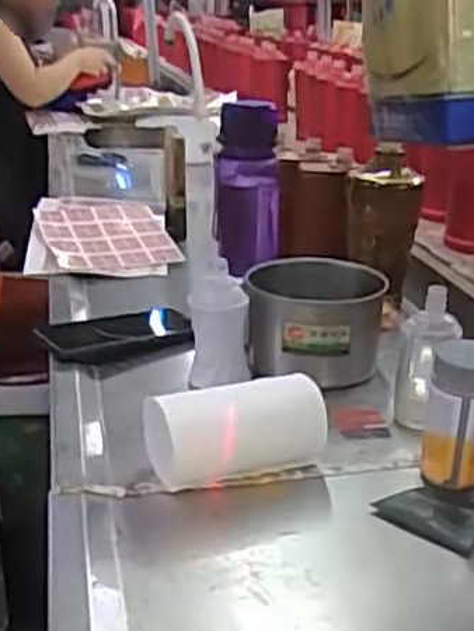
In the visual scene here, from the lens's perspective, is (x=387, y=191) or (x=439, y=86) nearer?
(x=439, y=86)

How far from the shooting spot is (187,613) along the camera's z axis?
502 millimetres

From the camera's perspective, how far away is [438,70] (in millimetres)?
512

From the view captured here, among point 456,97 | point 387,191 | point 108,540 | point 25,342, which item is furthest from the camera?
point 25,342

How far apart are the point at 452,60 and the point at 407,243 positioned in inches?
21.90

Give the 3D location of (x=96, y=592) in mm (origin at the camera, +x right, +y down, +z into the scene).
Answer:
(-87, 170, 511)

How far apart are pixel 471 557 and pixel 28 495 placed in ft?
4.702

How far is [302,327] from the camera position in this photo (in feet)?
2.578

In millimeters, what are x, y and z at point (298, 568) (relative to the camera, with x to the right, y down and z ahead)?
(41, 170, 550)

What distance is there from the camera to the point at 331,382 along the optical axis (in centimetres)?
82.4

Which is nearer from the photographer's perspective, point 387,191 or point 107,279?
point 387,191

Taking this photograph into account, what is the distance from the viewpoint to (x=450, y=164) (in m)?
1.209

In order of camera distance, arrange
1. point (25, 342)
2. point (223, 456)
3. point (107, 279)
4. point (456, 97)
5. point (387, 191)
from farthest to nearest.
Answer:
1. point (25, 342)
2. point (107, 279)
3. point (387, 191)
4. point (223, 456)
5. point (456, 97)

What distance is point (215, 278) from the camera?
78.7 cm

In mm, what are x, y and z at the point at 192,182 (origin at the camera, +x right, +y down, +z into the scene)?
(-93, -286, 1931)

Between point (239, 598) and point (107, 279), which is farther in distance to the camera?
point (107, 279)

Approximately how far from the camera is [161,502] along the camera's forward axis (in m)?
0.628

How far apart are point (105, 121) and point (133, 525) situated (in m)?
1.954

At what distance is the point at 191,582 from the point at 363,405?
0.294 meters

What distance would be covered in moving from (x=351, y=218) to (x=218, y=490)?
498mm

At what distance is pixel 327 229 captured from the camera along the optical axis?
1.130 meters

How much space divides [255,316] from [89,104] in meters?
1.811

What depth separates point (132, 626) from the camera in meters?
0.491
